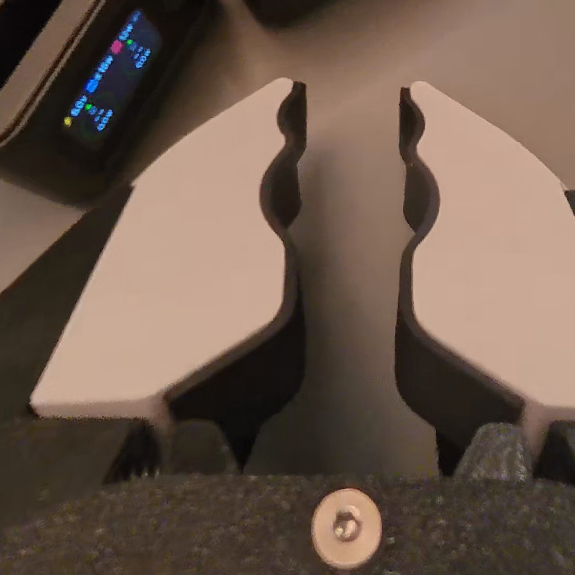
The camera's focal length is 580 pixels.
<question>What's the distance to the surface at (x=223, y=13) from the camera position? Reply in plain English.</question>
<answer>Roughly 16.3 cm from the viewpoint.</answer>
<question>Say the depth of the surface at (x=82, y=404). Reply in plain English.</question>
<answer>7.1 cm or so.</answer>
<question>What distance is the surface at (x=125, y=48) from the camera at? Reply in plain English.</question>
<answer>About 13.1 cm from the camera.</answer>
